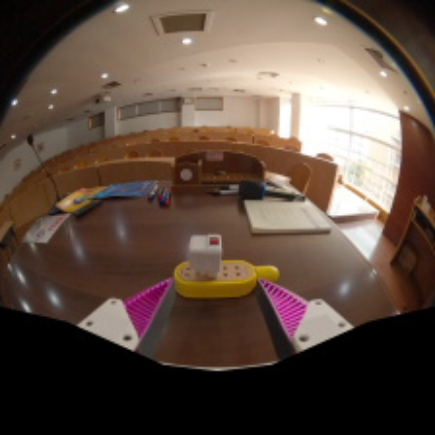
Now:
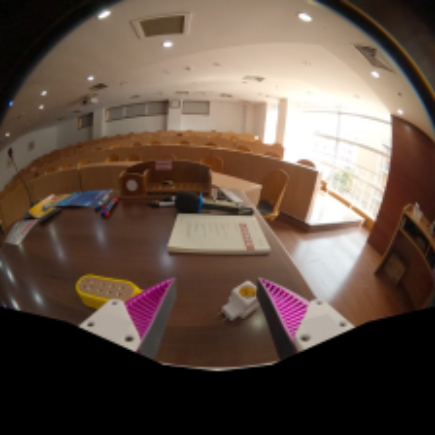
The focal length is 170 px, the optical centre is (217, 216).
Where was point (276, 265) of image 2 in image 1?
[338, 240]
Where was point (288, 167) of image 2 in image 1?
[311, 161]
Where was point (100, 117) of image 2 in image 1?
[111, 116]
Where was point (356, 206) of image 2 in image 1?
[371, 199]
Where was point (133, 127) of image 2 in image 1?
[146, 124]
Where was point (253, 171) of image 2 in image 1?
[275, 165]
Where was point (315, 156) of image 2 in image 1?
[331, 150]
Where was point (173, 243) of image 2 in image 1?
[256, 225]
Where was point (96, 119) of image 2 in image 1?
[107, 118]
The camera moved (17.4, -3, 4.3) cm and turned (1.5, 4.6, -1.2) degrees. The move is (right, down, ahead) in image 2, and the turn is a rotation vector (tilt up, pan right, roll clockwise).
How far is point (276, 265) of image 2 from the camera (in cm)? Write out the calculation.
Same point in image 1: (338, 240)
Lens distortion: too large to triangulate
Estimated depth ≈ 37.8 cm
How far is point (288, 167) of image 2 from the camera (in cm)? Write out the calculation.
Same point in image 1: (311, 161)
Lens distortion: too large to triangulate
Estimated depth ≈ 221.7 cm
